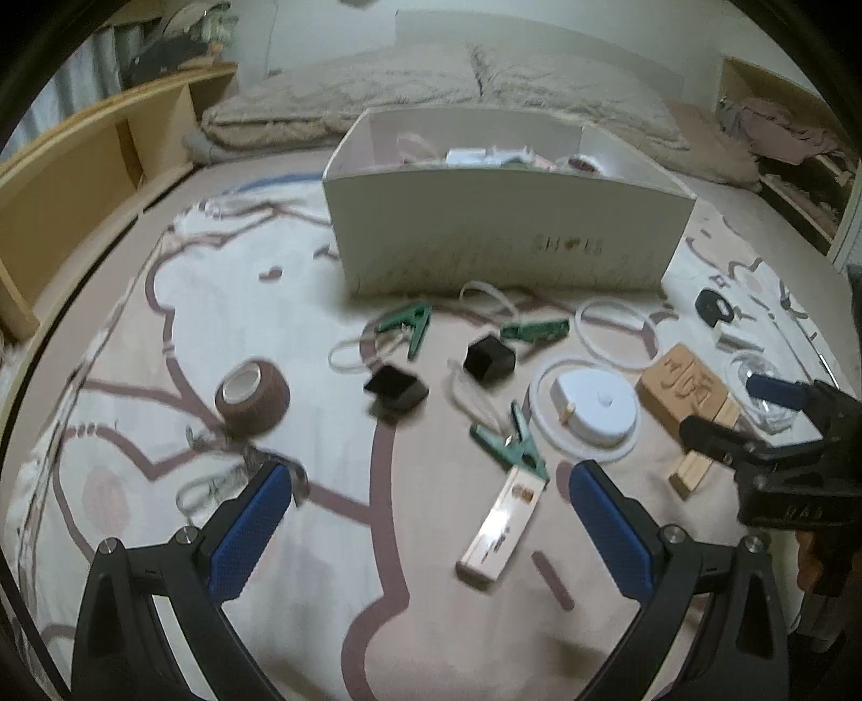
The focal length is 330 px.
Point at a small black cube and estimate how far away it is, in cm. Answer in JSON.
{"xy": [489, 361], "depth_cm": 19.1}
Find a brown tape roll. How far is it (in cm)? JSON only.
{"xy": [252, 398], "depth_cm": 17.0}
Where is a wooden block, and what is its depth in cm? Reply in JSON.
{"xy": [678, 387], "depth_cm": 18.2}
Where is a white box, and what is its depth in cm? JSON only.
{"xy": [426, 225], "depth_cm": 21.8}
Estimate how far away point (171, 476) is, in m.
0.156
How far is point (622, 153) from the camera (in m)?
0.272
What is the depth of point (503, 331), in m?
0.231
